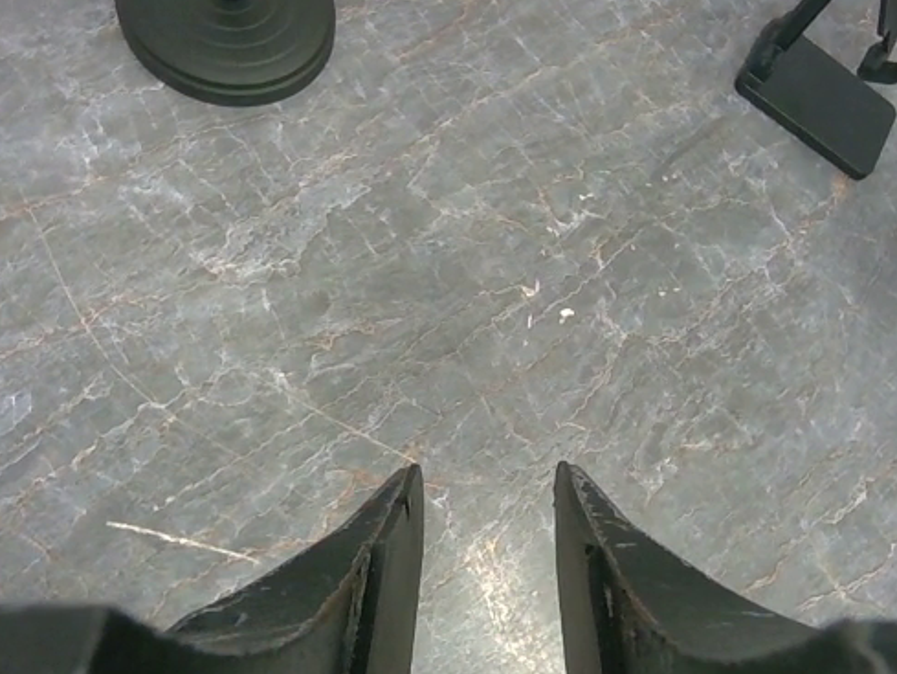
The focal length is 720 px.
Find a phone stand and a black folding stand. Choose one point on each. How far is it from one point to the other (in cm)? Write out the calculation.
Phone stand: at (235, 32), depth ≈ 37.5 cm
Black folding stand: at (789, 78), depth ≈ 48.9 cm
Gap across the image ≈ 33.9 cm
Depth gap = 48.9 − 37.5 = 11.4 cm
Total distance = √(gap across the image² + depth gap²) = √(33.9² + 11.4²) = 35.8 cm
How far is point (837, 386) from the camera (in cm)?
45.4
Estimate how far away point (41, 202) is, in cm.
34.6
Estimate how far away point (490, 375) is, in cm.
39.1
